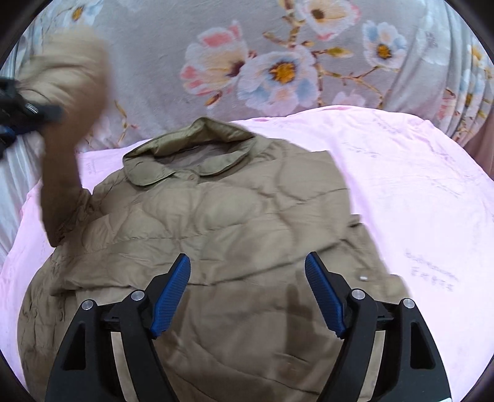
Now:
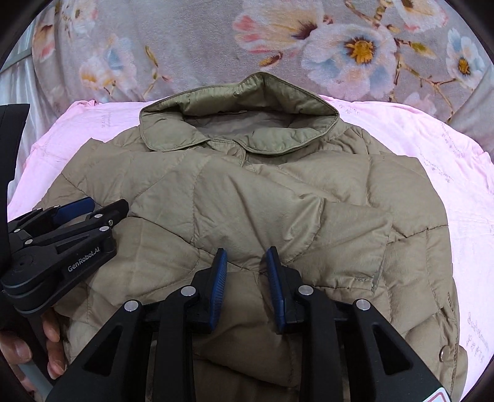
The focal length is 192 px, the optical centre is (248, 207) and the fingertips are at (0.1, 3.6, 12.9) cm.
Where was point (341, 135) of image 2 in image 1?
[264, 149]
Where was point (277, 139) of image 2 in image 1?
[217, 164]
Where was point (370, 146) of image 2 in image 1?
[287, 151]
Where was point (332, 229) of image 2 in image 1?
[247, 210]
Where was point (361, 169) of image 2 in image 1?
[271, 169]
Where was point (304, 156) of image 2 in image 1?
[238, 170]
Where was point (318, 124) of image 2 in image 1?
[244, 146]
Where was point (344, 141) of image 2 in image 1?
[266, 153]
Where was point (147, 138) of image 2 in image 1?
[131, 177]
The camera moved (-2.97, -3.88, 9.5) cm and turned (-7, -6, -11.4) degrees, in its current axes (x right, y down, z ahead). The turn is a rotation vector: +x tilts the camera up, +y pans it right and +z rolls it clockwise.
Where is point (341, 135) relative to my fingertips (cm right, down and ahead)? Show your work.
Match in image 1: (264, 149)
Lens distortion: too large to triangulate
Depth by eye ≈ 19.8 cm
Right of the camera ≈ 11.0 cm
Down from the camera ≈ -8.6 cm
Offset = (right, down, depth) − fingertips = (11.0, -8.6, 19.8) − (0.1, 3.6, 12.9) = (10.9, -12.2, 6.9) cm
Would closing now pinch that exact spot? no
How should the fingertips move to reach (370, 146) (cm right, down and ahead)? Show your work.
Match in image 1: (287, 151)
Lens distortion: too large to triangulate
Depth by eye ≈ 18.4 cm
Right of the camera ≈ 14.2 cm
Down from the camera ≈ -7.2 cm
Offset = (right, down, depth) − fingertips = (14.2, -7.2, 18.4) − (0.1, 3.6, 12.9) = (14.1, -10.8, 5.5) cm
Would closing now pinch that exact spot? no
